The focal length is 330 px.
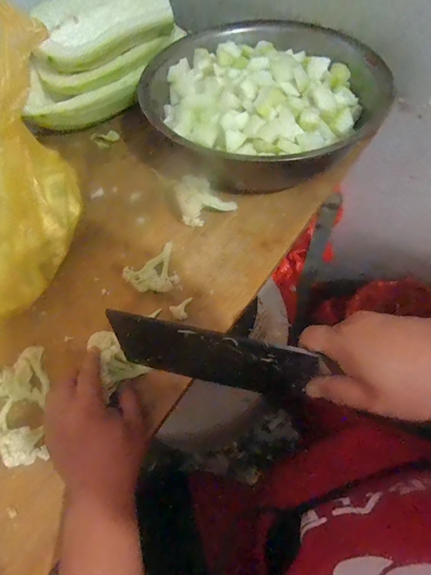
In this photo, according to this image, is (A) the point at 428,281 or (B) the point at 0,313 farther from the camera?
(A) the point at 428,281

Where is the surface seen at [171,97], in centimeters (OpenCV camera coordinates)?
(-7.8, -33.8, 59.0)

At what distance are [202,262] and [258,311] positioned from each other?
15.5 cm

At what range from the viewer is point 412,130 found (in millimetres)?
635

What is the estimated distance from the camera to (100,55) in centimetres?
57.0

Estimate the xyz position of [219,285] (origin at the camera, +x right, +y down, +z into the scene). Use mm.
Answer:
(5, -3, 464)

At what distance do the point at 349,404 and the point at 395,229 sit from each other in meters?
0.710

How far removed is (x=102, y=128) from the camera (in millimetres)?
653

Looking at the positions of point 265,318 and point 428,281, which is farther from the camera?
point 428,281

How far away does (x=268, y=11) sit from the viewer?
2.022 ft

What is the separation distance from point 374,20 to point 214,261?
1.558ft

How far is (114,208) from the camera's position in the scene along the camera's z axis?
0.552 meters

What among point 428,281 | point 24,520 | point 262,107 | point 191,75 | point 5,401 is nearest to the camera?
point 24,520

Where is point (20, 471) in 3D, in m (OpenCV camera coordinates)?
(-0.213, 0.201, 0.362)

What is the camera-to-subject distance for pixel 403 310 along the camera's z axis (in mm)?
936

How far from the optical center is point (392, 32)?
53.2 centimetres

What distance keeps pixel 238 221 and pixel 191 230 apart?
75mm

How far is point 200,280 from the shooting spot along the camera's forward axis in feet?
1.540

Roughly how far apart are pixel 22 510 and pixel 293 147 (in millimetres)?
560

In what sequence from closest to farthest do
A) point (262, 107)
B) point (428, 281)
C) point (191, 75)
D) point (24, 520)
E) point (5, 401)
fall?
point (24, 520)
point (5, 401)
point (262, 107)
point (191, 75)
point (428, 281)

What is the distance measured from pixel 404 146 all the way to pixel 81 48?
0.625m

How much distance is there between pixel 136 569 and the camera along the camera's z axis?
0.922ft

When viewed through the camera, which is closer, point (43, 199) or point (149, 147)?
point (43, 199)
